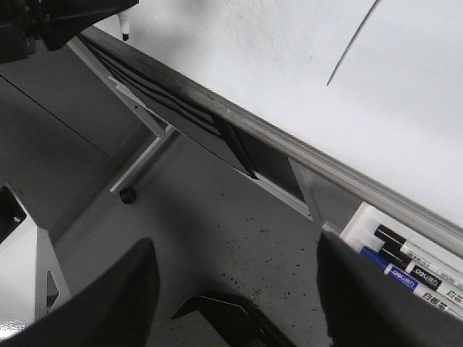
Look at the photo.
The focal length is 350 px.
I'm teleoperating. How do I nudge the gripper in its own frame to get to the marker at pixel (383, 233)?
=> 16.9 centimeters right / 13.9 centimeters down / 24.5 centimeters forward.
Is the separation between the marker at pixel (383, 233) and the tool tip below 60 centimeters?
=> Yep.
